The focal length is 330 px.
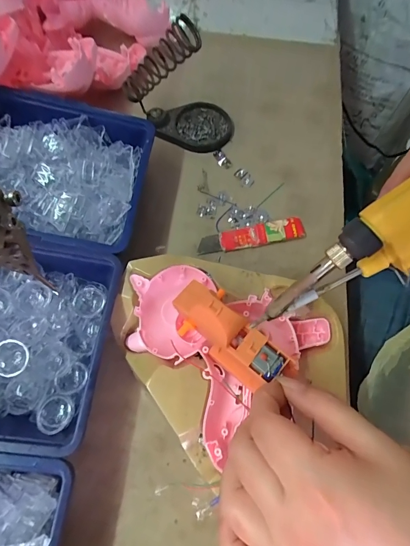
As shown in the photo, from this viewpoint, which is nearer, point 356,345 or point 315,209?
point 315,209

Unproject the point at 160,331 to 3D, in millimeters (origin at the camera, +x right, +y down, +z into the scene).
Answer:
(-36, 48, 268)

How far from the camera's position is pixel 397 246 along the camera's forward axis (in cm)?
16.0

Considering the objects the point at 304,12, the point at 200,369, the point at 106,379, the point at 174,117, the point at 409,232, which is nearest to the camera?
the point at 409,232

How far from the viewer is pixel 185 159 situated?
0.37 meters

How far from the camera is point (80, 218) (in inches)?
11.40

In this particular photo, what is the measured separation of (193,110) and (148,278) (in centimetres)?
23.2

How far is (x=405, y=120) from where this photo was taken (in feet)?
2.57

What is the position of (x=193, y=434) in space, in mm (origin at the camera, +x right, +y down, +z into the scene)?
(-8, 111, 225)

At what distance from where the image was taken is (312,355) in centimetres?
25.9

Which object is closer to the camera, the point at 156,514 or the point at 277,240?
the point at 156,514

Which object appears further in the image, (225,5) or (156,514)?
(225,5)

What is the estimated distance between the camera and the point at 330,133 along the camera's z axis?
0.38 m

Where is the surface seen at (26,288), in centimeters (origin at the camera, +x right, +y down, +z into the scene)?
(-13.6, 1.2, 25.1)

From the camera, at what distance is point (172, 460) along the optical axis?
26.1 cm

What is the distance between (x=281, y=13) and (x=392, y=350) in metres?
0.47

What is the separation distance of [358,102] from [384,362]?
626mm

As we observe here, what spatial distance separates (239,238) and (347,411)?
194mm

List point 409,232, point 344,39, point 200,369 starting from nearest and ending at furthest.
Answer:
point 409,232 → point 200,369 → point 344,39

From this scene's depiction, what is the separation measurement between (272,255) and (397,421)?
18.5 cm

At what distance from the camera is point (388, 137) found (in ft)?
2.63

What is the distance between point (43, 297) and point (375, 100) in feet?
2.60

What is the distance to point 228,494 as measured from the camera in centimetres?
16.5
